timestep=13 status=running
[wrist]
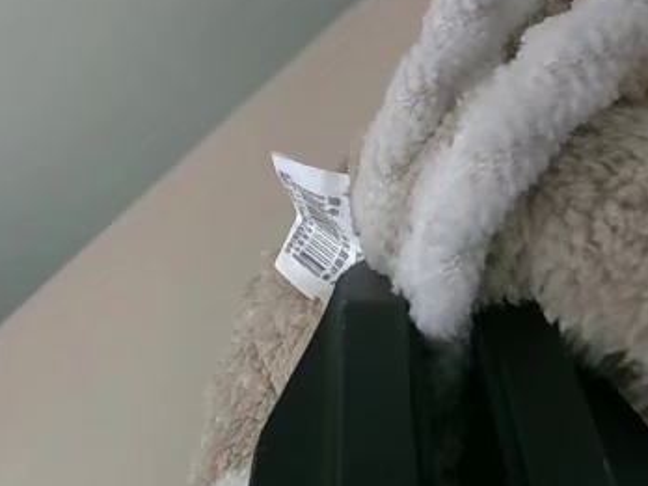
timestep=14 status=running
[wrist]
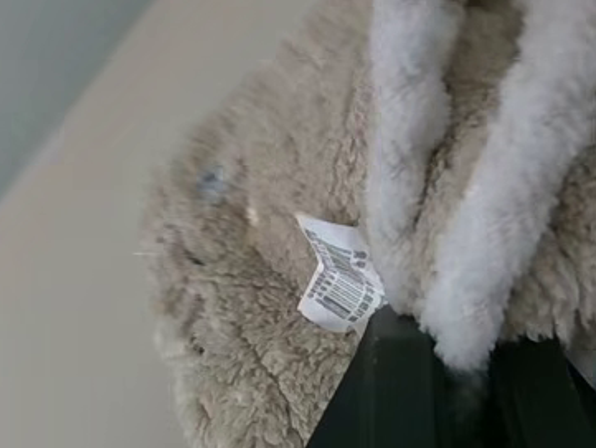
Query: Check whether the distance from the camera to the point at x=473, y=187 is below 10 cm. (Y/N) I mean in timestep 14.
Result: Y
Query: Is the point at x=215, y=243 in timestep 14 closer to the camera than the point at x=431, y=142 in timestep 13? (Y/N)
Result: N
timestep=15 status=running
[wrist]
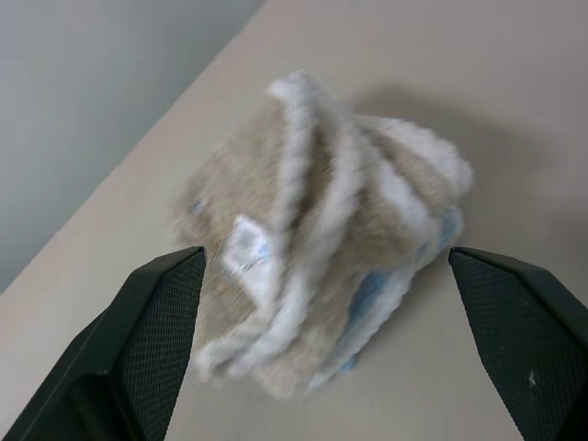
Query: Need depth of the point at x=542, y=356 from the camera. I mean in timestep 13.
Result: 6.5 cm
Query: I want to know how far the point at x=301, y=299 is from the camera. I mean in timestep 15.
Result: 14.9 cm
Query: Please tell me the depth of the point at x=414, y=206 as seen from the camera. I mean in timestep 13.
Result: 7.4 cm
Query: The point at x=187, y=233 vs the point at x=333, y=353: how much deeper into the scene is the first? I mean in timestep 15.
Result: 4.7 cm
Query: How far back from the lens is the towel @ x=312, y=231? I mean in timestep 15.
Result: 14.3 cm
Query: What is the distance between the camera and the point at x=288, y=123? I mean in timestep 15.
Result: 15.5 cm
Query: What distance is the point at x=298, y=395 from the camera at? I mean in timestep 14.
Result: 10.9 cm
